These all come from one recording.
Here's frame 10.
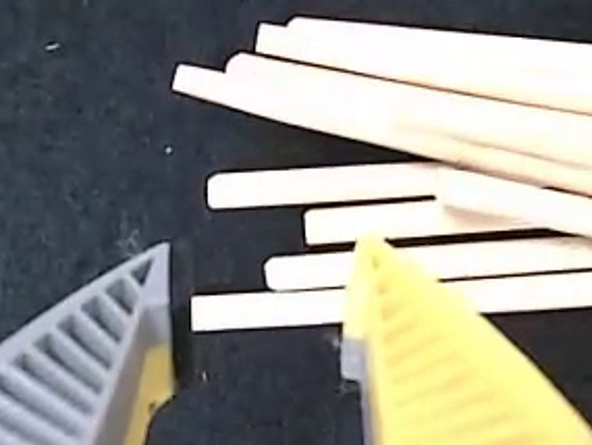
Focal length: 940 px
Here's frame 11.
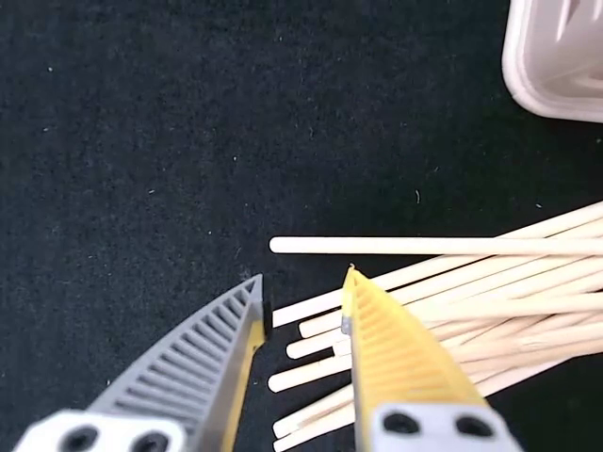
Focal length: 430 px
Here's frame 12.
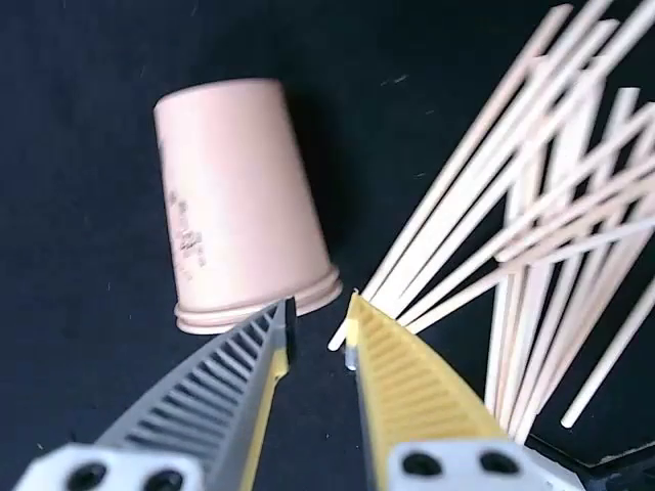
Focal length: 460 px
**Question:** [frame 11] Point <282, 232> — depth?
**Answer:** about 0.154m

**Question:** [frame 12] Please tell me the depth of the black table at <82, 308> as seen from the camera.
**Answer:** about 0.268m

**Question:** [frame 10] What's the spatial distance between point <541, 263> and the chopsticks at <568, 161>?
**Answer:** about 0.018m

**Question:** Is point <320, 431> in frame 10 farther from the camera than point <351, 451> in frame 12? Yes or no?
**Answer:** no

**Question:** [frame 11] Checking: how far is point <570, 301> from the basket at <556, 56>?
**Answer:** about 0.080m

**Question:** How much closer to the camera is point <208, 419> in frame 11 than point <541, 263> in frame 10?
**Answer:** 0.078m

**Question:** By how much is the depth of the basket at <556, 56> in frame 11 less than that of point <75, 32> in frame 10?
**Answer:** 0.027m

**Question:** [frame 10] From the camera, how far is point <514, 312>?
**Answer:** about 0.163m

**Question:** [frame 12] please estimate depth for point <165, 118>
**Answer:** about 0.188m

